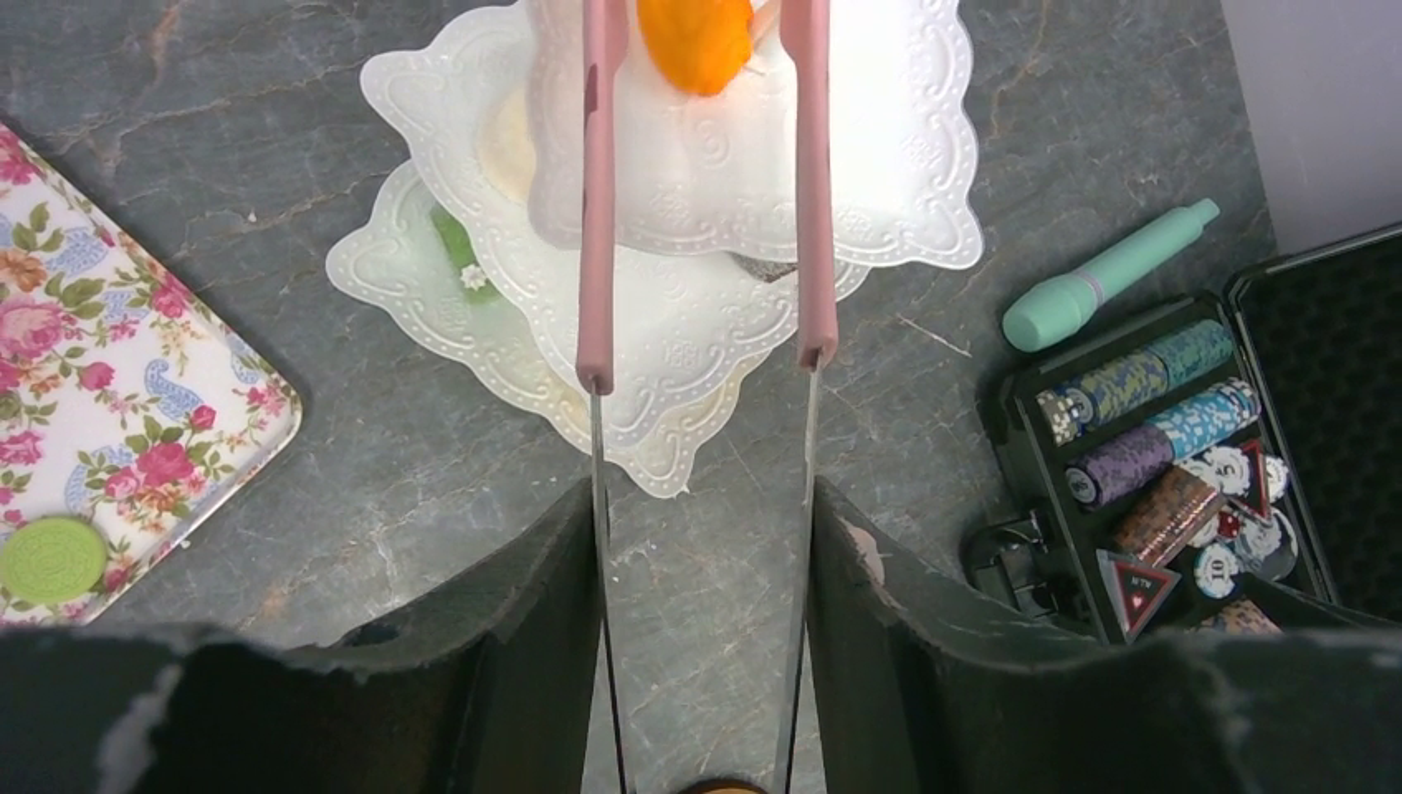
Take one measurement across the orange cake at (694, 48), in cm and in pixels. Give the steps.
Actual size ≈ 3.2 cm
Edges: (647, 48), (753, 48)
Size in the image = 753 - 647 = 106 px
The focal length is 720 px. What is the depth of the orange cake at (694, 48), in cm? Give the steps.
Depth = focal length × actual size / size in the image = 720 × 3.2 / 106 = 21.7 cm
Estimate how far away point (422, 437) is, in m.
0.427
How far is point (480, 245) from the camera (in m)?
0.304
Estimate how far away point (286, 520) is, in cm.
40.5
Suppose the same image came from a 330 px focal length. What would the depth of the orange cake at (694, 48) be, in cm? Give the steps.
Depth = focal length × actual size / size in the image = 330 × 3.2 / 106 = 10.0 cm
